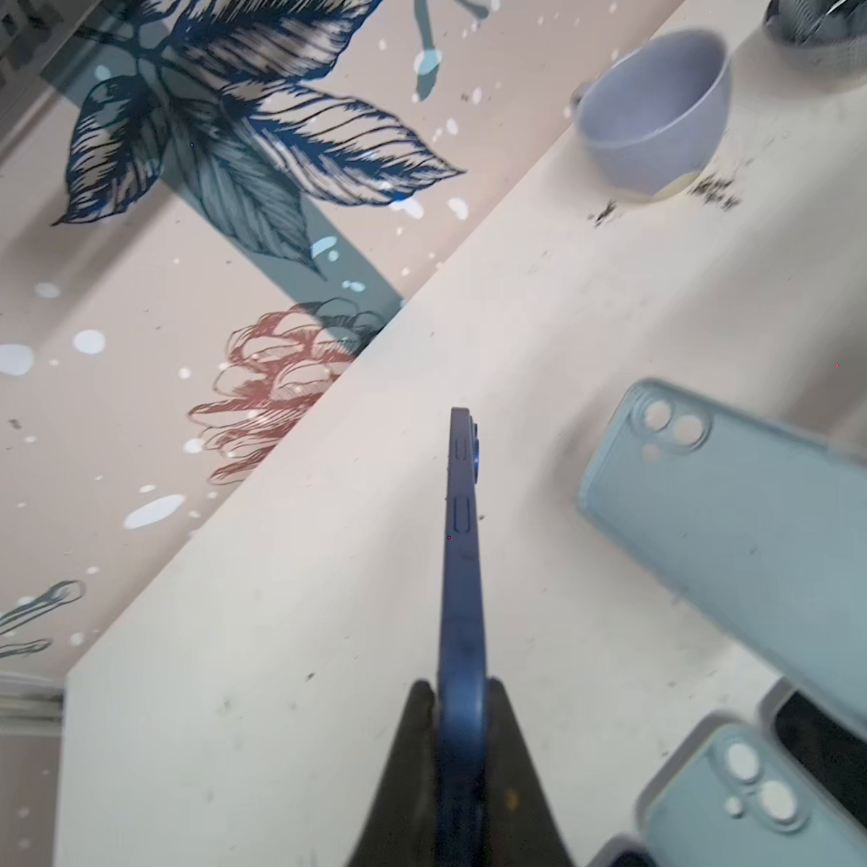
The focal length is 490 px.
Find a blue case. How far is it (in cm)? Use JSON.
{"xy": [743, 513], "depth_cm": 19.5}
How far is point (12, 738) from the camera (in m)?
0.561
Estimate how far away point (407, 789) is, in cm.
6.7
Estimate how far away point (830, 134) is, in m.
0.369
